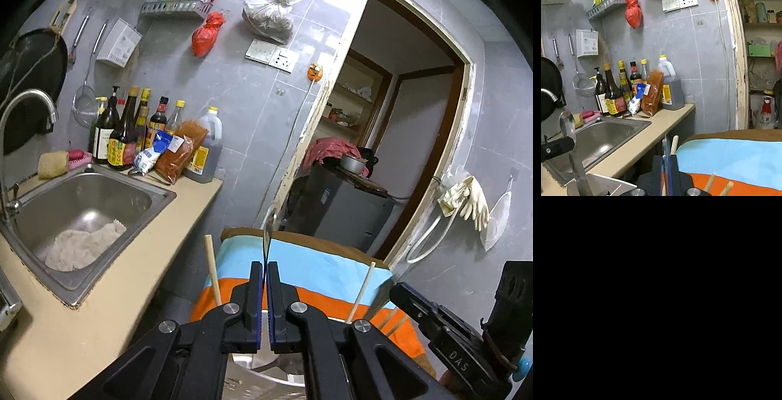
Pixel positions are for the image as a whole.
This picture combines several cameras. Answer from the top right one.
Q1. For this photo, is the striped blue-and-orange cloth at pixel (780,178) or the beige worktop at pixel (633,152) closer to the camera?
A1. the striped blue-and-orange cloth

Q2. Is the gap between the camera and the dull steel sink at pixel (607,133) smaller than 100 cm? Answer yes or no.
A2. yes

Q3. What's the depth to the surface at (710,54) (cm)?
A3. 68.1 cm

Q4. Give the 3D distance separating the striped blue-and-orange cloth at pixel (780,178) and the dull steel sink at pixel (607,133). Report lengths in cm.
A4. 75.3 cm

Q5. the surface at (552,146) further from lens than the surface at (725,52)
Answer yes or no.
A5. no

Q6. I'm wondering how far the surface at (710,54) is from the beige worktop at pixel (633,152). Report lengths in cm.
A6. 50.9 cm

